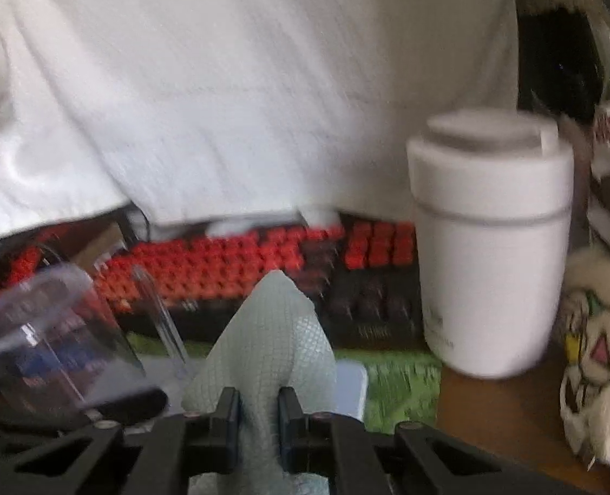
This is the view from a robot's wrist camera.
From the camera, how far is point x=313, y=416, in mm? ~97 millimeters
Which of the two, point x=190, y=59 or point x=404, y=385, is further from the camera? point x=190, y=59
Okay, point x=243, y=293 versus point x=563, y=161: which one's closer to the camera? point x=563, y=161
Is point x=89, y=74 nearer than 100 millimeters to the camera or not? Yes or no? no
